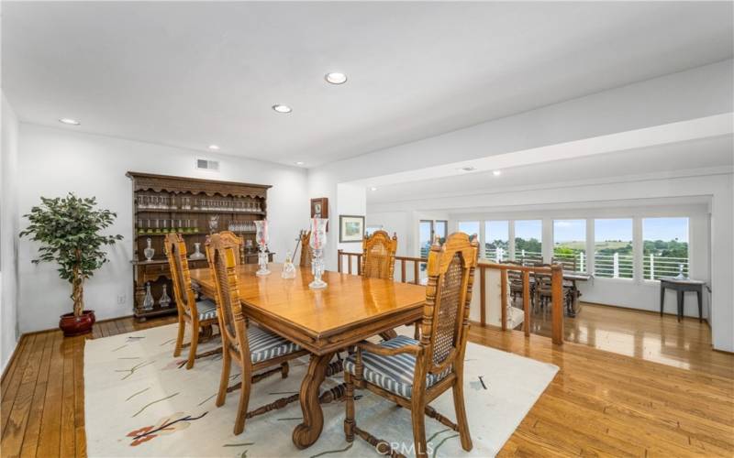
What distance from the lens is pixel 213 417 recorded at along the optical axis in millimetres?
1953

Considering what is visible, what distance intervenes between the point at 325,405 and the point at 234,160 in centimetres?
440

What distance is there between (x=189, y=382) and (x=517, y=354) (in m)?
2.87

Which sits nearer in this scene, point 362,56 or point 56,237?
point 362,56

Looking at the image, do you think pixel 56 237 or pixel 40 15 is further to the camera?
pixel 56 237

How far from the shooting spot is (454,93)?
8.89 ft

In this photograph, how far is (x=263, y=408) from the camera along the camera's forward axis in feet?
6.21

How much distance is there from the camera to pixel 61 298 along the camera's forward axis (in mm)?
3770

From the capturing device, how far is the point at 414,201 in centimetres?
931

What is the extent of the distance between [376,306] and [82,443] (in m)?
1.86

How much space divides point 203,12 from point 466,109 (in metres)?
2.35

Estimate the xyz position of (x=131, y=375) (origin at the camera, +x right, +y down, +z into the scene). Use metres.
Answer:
(-1.97, 1.22, 2.54)

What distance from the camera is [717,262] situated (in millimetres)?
4020

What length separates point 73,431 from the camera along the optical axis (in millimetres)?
1854

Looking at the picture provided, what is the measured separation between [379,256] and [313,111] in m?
1.64

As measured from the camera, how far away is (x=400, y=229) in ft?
32.0

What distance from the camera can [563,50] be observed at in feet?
6.74

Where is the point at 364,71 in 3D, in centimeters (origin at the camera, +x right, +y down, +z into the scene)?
(-2, -121, 233)

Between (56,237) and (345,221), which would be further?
(345,221)

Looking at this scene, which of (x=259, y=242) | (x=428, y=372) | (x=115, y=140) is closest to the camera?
(x=428, y=372)

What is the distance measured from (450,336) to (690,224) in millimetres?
7873

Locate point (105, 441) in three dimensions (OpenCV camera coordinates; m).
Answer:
(-1.51, 1.23, 1.75)

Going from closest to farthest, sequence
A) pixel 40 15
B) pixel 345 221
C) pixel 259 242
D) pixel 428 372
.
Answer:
pixel 428 372
pixel 40 15
pixel 259 242
pixel 345 221
